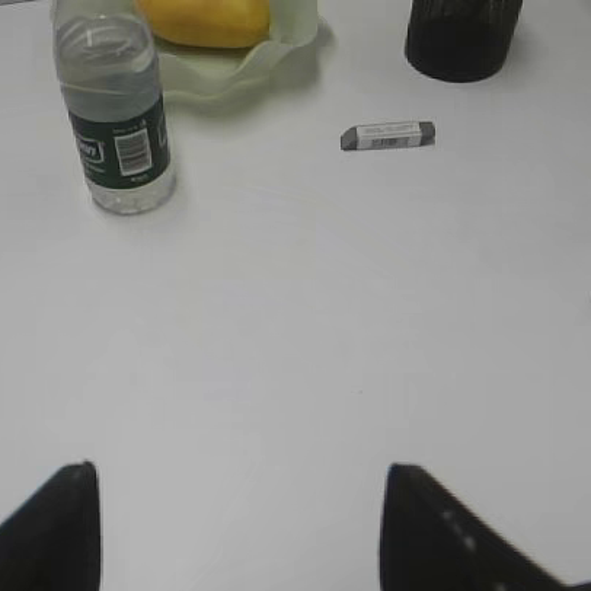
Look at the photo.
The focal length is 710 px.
Prompt: How far sideways must you move the gripper to be aligned with the bottle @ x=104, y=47? (in cm) Answer in JSON. Use signs: + is left.
Response: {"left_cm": 7.2}

Prompt: Based on the hand-eye camera, up or down to aim at the bottle? Answer in JSON.
Response: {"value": "up"}

Prompt: What's the along-axis gap between the gripper tips and the bottle? (in cm) Answer in JSON.
Response: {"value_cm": 33.1}

